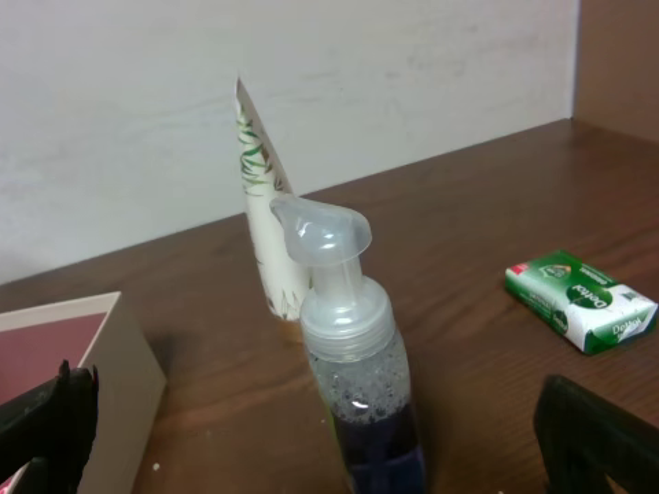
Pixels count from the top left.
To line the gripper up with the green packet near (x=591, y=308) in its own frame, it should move 185 mm right and 91 mm down.
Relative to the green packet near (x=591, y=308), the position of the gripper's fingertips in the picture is lower.
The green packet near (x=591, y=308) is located 275 mm from the end effector's fingertips.
